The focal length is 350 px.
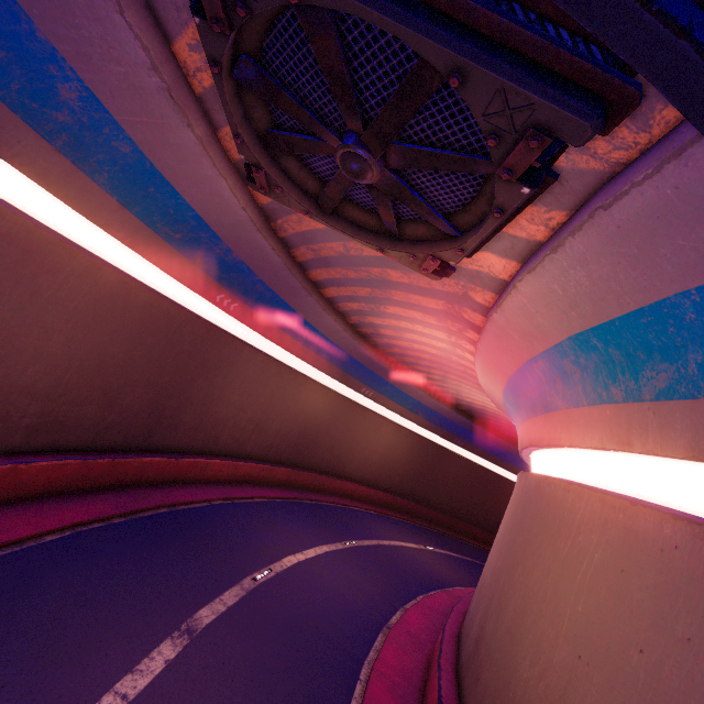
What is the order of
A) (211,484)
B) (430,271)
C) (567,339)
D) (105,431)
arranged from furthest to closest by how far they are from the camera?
(211,484), (105,431), (430,271), (567,339)

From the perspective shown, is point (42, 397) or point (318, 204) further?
point (42, 397)

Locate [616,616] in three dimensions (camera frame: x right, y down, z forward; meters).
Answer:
(4.19, 4.19, 5.58)

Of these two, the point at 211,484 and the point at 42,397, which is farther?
the point at 211,484

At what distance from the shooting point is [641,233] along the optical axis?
15.6 ft

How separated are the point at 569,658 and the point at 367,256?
36.9ft

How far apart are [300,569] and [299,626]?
3.65 metres

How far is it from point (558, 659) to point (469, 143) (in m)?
9.01

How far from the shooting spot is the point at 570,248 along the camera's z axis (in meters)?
5.88

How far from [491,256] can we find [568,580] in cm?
708

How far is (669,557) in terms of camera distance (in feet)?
17.0

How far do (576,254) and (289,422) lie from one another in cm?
2131

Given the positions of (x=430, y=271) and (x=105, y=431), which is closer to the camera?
(x=430, y=271)

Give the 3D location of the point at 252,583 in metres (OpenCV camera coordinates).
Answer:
(-3.54, 8.22, 12.50)

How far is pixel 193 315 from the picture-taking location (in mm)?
14977

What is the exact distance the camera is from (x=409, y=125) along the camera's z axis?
225 inches

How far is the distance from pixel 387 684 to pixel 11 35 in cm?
1737

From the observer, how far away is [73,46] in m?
6.16

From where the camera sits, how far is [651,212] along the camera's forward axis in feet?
14.7

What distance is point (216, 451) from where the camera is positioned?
1975 centimetres

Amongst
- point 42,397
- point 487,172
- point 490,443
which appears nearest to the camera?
point 487,172

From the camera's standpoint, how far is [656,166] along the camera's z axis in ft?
13.5

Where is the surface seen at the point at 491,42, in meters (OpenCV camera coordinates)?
(1.50, -3.33, 3.79)
